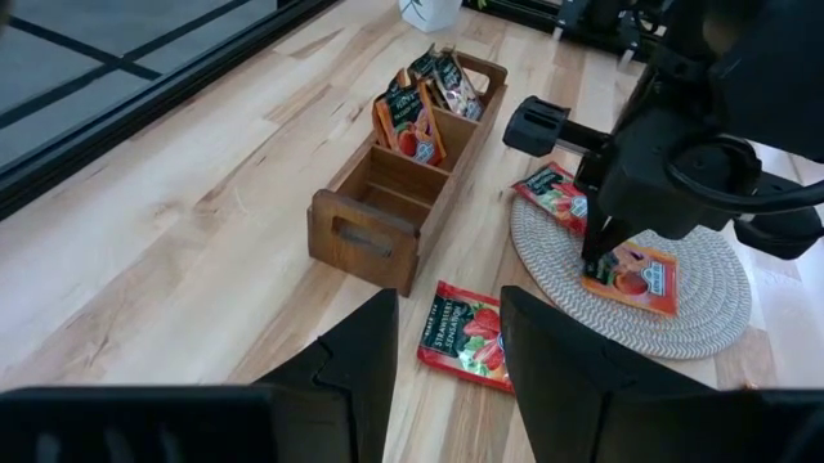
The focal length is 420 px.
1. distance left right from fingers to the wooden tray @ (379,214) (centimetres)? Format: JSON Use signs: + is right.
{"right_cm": -3.2}
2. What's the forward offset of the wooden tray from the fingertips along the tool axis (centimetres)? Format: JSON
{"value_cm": 14.4}
